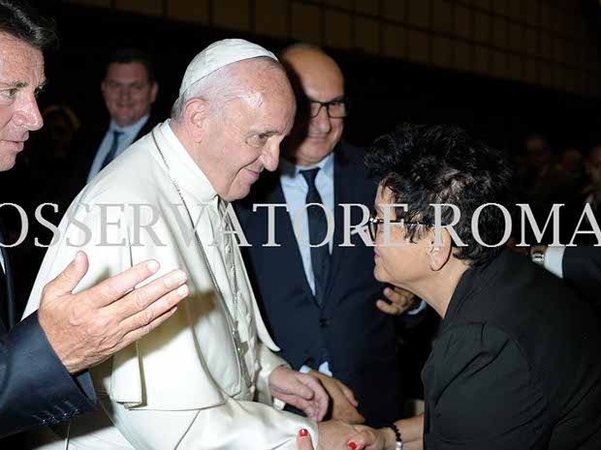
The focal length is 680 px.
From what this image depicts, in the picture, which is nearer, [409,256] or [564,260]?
[409,256]

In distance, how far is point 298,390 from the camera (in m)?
2.22

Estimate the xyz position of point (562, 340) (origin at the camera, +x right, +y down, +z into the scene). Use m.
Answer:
(0.62, 0.27, 1.63)

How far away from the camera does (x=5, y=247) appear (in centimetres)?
180

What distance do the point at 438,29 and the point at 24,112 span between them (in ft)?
30.0

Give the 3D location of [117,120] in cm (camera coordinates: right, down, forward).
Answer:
(-116, -66, 430)

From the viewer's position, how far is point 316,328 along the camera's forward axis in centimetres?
263

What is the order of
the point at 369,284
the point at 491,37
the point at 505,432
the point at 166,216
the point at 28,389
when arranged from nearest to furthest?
the point at 28,389 → the point at 505,432 → the point at 166,216 → the point at 369,284 → the point at 491,37

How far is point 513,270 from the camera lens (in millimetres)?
1787

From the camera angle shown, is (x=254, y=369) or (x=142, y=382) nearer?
(x=142, y=382)

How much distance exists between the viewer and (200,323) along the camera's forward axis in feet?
6.20

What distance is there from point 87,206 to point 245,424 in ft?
2.35

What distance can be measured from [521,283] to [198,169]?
97 centimetres

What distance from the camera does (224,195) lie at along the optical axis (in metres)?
2.12

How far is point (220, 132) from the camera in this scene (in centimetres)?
198

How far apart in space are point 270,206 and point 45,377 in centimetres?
152

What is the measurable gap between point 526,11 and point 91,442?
11737 mm

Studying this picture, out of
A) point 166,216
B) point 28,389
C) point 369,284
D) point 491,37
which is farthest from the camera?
point 491,37

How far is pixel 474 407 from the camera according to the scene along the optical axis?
1.58 meters

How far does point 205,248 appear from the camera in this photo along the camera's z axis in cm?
211

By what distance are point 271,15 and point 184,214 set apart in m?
5.62

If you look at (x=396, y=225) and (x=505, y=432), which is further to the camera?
(x=396, y=225)

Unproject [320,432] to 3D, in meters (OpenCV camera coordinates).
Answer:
(0.06, 0.58, 1.91)
